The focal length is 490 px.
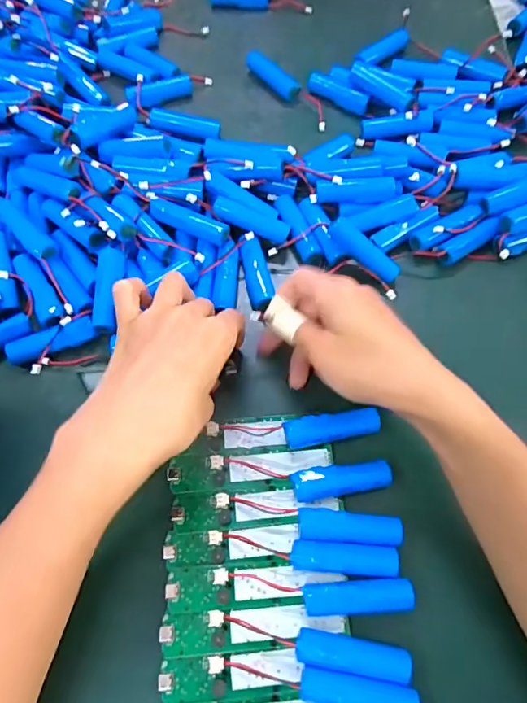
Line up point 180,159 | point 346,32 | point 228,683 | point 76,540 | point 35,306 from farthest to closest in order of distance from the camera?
point 346,32, point 180,159, point 35,306, point 228,683, point 76,540

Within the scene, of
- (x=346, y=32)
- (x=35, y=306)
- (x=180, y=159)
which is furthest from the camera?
(x=346, y=32)

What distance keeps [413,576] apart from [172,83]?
493mm

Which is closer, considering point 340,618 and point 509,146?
point 340,618

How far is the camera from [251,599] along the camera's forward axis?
1.019 feet

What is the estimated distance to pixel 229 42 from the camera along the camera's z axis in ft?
1.777

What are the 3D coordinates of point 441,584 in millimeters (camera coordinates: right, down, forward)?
(114, 149, 315)

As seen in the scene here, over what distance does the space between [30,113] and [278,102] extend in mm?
238

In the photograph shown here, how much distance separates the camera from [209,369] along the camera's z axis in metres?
0.292

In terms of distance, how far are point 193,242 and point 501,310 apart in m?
0.259

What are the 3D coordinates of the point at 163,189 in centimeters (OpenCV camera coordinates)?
(-8.4, -13.6, 41.2)

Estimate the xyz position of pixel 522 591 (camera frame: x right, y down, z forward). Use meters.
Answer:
(0.145, 0.135, 0.275)

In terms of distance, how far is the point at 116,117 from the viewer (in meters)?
0.452

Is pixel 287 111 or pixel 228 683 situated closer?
pixel 228 683

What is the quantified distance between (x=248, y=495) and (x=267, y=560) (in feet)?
0.142

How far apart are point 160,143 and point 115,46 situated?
0.594 ft

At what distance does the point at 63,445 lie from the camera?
0.264 metres

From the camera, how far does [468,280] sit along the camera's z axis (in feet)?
1.360

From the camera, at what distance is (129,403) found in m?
0.270

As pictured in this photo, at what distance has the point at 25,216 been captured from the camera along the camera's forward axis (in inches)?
16.68

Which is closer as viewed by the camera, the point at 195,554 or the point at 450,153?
the point at 195,554

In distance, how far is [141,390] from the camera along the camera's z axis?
274mm

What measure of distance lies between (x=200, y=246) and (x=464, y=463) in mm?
267
